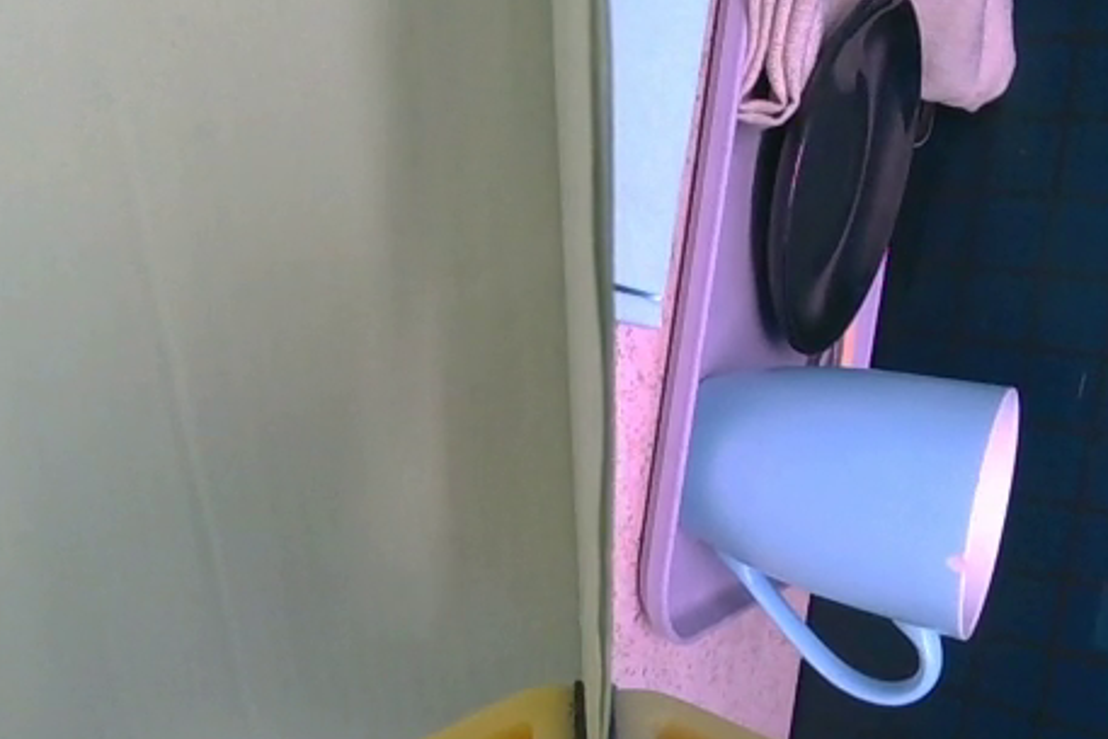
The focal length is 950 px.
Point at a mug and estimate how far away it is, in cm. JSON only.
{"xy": [842, 485], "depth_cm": 29.6}
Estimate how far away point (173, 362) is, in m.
0.153
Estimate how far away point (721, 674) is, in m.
0.431
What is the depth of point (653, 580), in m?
0.336
